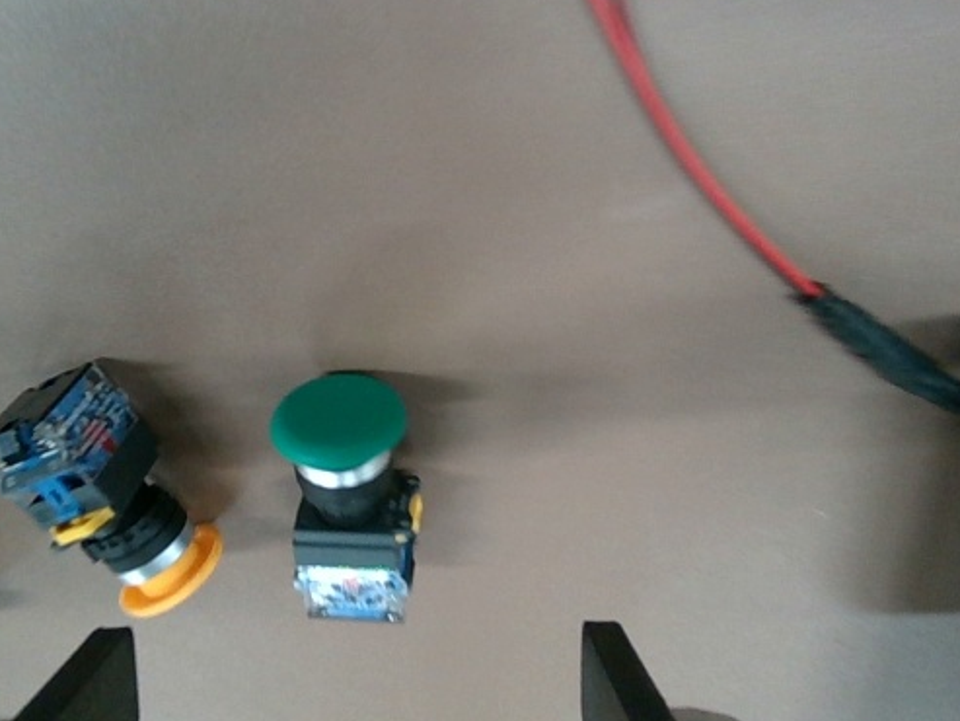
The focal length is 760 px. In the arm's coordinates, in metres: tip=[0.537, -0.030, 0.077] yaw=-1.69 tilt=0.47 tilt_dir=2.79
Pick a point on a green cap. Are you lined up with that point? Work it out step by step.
Green cap: pixel (339, 419)
Where the gripper would land: (408, 413)
Gap right in the image ≈ -0.016 m
Gap up in the image ≈ 0.011 m
Image right, in the arm's axes = (cos(yaw), sin(yaw)) = (cos(-1.69), sin(-1.69)) = (-0.119, -0.993)
Image up, in the arm's axes = (-sin(yaw), cos(yaw)) = (0.993, -0.119)
Move = gap right × image right + gap up × image up = -0.016 × (-0.119, -0.993) + 0.011 × (0.993, -0.119) = (0.013, 0.015) m
Target = tip + move = (0.537, -0.030) + (0.013, 0.015) = (0.550, -0.015) m
Length of the move = √(0.013² + 0.015²) = 0.01985 m
Lined up (within 0.02 m)? 0.01985 < 0.02, so yes
